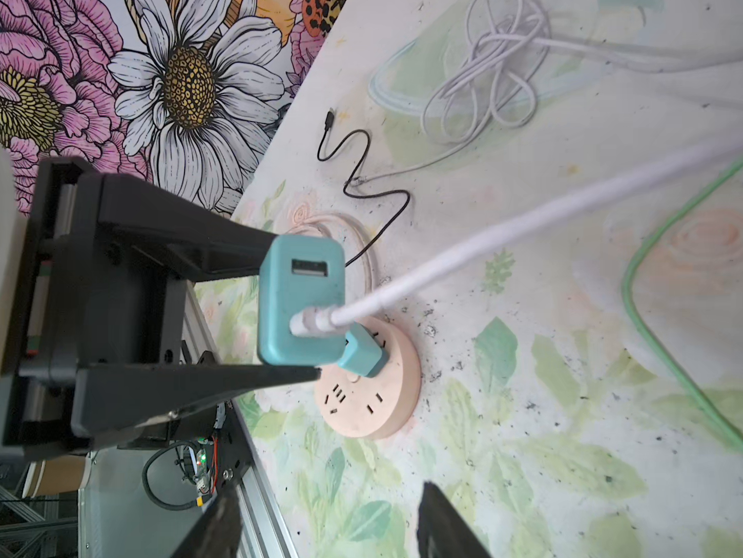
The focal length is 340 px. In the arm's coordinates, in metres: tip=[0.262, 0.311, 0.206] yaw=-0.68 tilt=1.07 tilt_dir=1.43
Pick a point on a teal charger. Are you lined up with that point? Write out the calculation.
Teal charger: at (302, 272)
Spot straight below the gripper: (525, 474)
Error right in the picture ≈ -0.002 m
Error up in the picture ≈ 0.063 m
Picture right, in the arm's axes = (cos(yaw), sin(yaw)) = (cos(-0.68), sin(-0.68)) = (0.778, -0.629)
Picture up, in the arm's axes = (-sin(yaw), cos(yaw)) = (0.629, 0.778)
Move = error right × picture right + error up × picture up = -0.002 × (0.778, -0.629) + 0.063 × (0.629, 0.778) = (0.038, 0.050) m
Goal = tip + move = (0.262, 0.311) + (0.038, 0.050) = (0.300, 0.361) m
Length of the move = √(0.038² + 0.050²) = 0.063 m
Lined up (within 0.02 m)? 0.063 ≥ 0.02, so no
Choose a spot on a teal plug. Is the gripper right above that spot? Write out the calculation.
Teal plug: at (363, 359)
Spot straight below the gripper: (525, 474)
Error right in the picture ≈ -0.083 m
Error up in the picture ≈ 0.074 m
Picture right, in the arm's axes = (cos(yaw), sin(yaw)) = (cos(-0.68), sin(-0.68)) = (0.778, -0.629)
Picture up, in the arm's axes = (-sin(yaw), cos(yaw)) = (0.629, 0.778)
Move = error right × picture right + error up × picture up = -0.083 × (0.778, -0.629) + 0.074 × (0.629, 0.778) = (-0.018, 0.110) m
Goal = tip + move = (0.262, 0.311) + (-0.018, 0.110) = (0.244, 0.421) m
Length of the move = √((-0.018)² + 0.110²) = 0.111 m
Lined up (within 0.02 m)? 0.111 ≥ 0.02, so no
